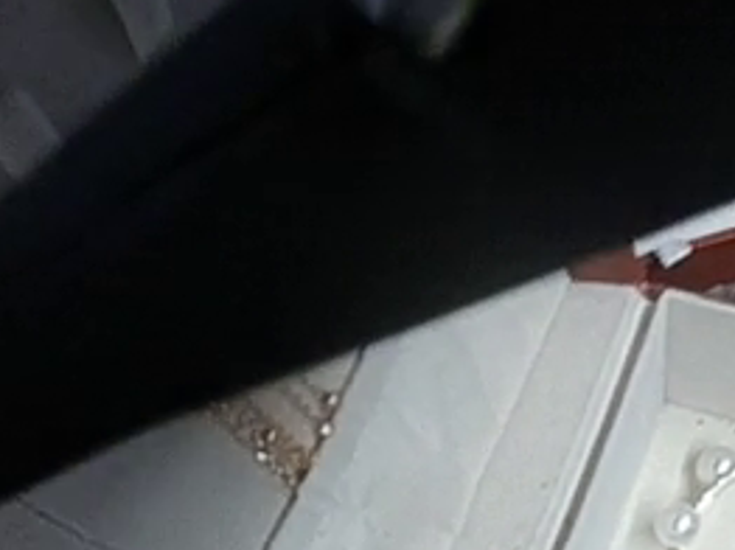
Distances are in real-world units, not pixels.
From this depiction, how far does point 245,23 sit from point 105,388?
21mm

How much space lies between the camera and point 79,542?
12.6 centimetres

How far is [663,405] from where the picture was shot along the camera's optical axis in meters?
0.256

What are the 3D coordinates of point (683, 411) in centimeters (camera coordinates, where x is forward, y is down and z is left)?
(25.8, 3.9, -8.8)

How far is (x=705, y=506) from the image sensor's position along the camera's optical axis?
0.242m

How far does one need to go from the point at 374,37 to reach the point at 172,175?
0.011 m

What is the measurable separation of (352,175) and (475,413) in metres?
0.164

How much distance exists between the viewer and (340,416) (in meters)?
0.165

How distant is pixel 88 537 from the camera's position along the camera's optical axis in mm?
128

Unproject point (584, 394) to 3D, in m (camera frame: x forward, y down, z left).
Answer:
(0.208, 0.027, -0.048)

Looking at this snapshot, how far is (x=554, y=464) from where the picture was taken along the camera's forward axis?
20.1 cm

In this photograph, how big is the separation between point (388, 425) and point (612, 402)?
0.190 ft

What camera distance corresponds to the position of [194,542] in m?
0.144

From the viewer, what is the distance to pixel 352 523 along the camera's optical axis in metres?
0.171

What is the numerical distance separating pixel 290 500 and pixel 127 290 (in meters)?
0.122

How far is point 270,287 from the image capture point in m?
0.046

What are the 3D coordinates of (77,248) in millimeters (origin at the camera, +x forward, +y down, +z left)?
(45, -1, 14)
